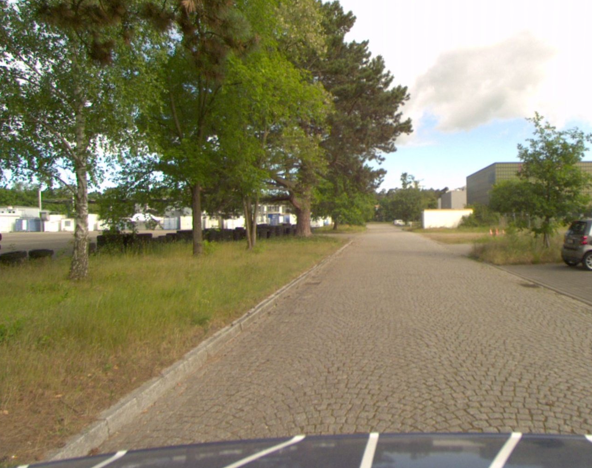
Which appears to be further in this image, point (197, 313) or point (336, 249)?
point (336, 249)

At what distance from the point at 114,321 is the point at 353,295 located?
5.11 m

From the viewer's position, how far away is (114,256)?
16.6 m

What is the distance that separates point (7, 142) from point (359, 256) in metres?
13.1

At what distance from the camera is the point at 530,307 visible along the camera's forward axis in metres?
7.37

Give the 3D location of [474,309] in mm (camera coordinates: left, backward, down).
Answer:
(-3349, -7304, 1411)

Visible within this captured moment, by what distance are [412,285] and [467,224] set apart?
43.4m

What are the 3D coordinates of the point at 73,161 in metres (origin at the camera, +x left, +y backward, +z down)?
(4.75, -10.51, -1.62)

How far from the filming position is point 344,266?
15.5 m

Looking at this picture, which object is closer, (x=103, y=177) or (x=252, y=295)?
(x=252, y=295)

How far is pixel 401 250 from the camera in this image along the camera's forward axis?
21516mm

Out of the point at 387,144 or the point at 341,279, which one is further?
the point at 387,144

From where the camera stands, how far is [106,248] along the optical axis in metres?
16.5

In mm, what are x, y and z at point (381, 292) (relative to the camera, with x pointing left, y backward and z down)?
(-2116, -9768, 1377)

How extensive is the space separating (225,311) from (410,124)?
24329 millimetres

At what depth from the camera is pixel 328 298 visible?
9.36 m

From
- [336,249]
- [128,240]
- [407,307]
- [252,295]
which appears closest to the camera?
[407,307]

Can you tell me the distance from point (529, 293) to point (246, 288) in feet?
21.3

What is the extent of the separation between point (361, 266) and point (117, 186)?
9417 millimetres

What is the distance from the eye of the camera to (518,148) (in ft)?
48.9

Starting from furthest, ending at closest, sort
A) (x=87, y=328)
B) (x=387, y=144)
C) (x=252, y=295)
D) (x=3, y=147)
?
(x=387, y=144)
(x=3, y=147)
(x=252, y=295)
(x=87, y=328)

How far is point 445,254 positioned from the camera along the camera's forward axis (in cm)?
1879

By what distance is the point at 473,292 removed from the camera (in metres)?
9.13
